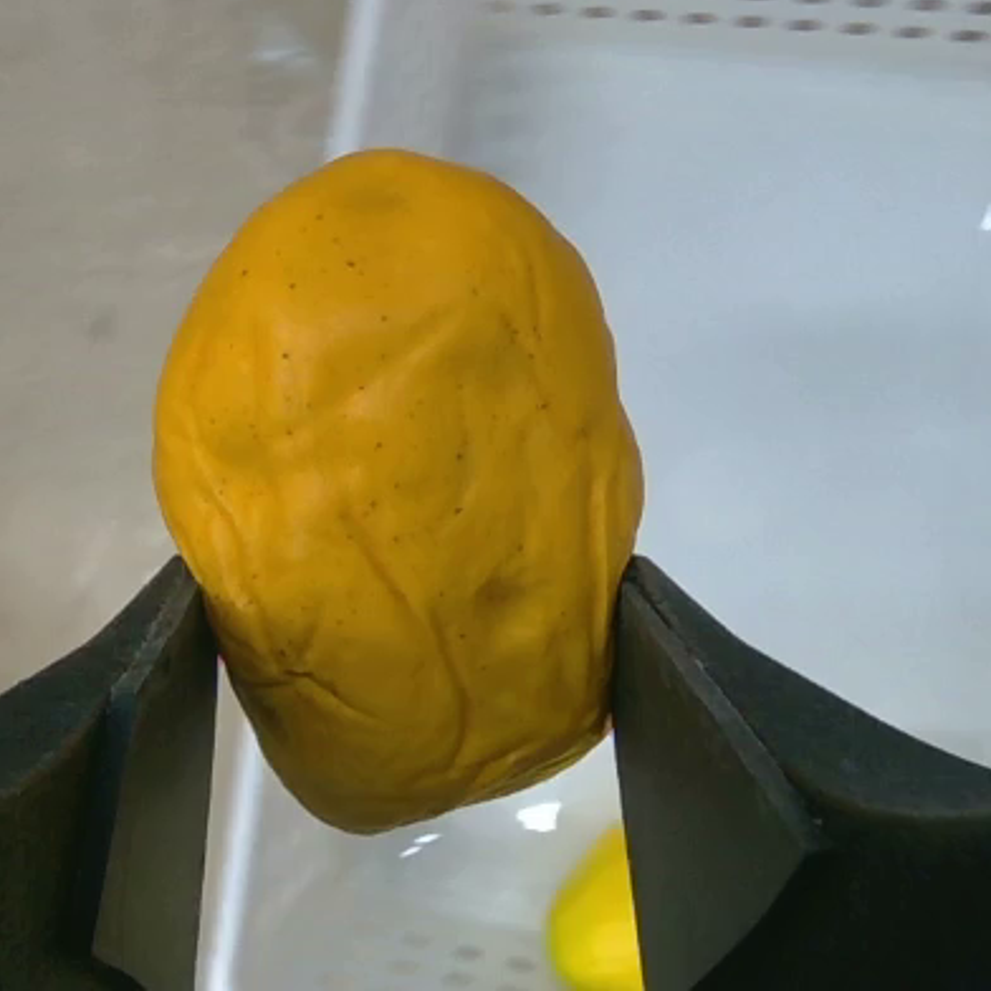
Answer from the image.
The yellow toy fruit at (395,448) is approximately 56 mm in width.
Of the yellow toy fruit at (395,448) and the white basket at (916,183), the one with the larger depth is the white basket.
